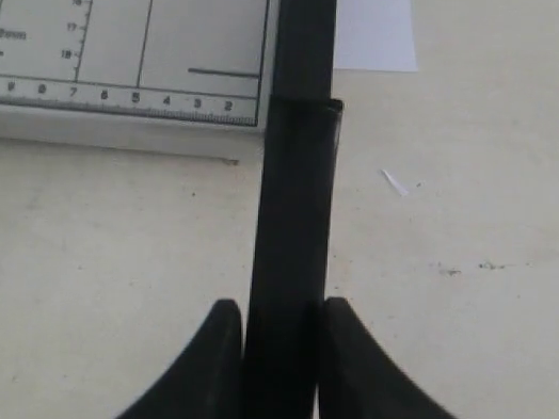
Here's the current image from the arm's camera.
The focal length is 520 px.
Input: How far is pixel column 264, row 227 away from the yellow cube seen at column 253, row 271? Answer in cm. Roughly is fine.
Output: This photo doesn't show any yellow cube.
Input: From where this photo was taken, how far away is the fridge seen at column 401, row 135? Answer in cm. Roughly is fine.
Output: I can't tell, because I don't see any fridge.
Input: Give the pixel coordinates of a white strip.
Output: column 372, row 19
Input: Where in the image do you see a tiny white scrap, and how far from the camera (in cm)?
Output: column 396, row 183, 20 cm
Input: How far off is pixel column 93, row 340 from pixel column 427, row 229? Answer in cm. Roughly is fine.
Output: 13 cm
